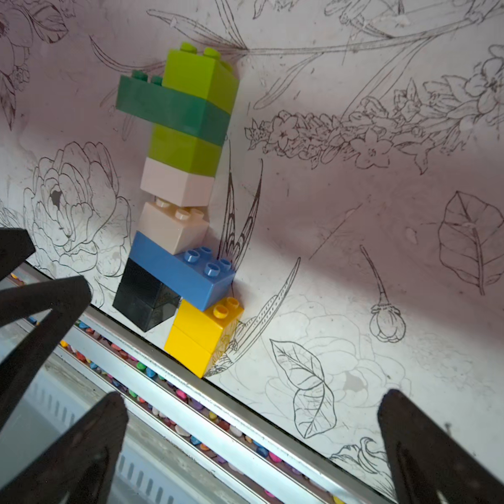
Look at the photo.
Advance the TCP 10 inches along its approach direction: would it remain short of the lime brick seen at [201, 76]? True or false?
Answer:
False
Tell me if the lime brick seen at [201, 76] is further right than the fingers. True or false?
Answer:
False
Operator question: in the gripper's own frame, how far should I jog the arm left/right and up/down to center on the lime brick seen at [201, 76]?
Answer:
Left: 1.1 inches, up: 3.8 inches
